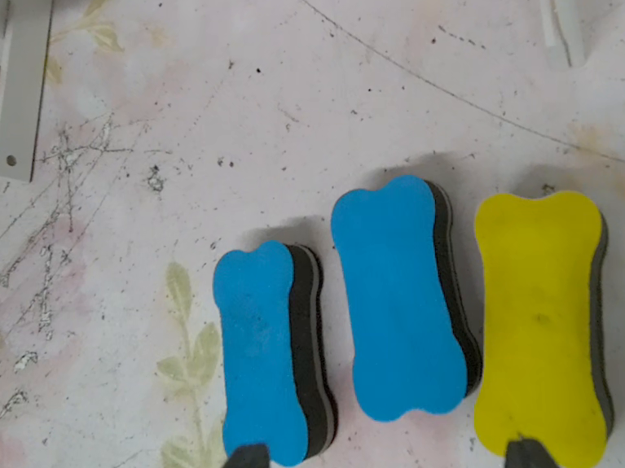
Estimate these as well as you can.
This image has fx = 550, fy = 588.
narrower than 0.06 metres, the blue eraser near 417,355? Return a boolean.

true

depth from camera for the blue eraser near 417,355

about 0.171 metres

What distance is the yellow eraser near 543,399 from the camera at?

about 0.153 metres

